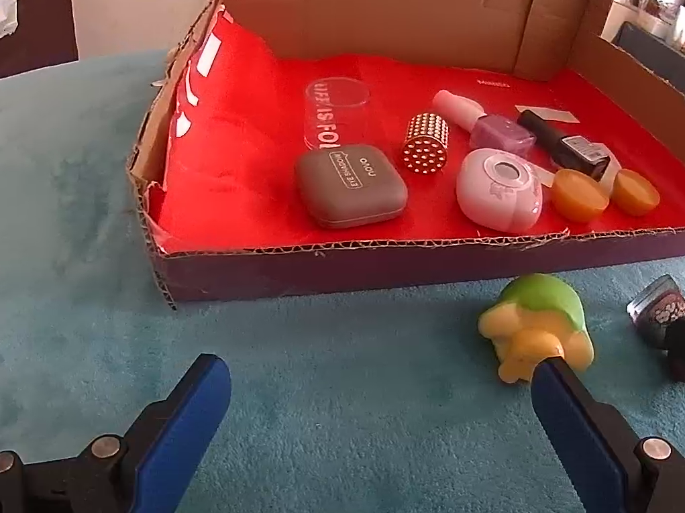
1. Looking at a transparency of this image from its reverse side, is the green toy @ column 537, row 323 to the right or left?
left
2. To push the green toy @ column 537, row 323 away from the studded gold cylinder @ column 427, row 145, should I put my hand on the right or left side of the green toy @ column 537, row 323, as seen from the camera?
left
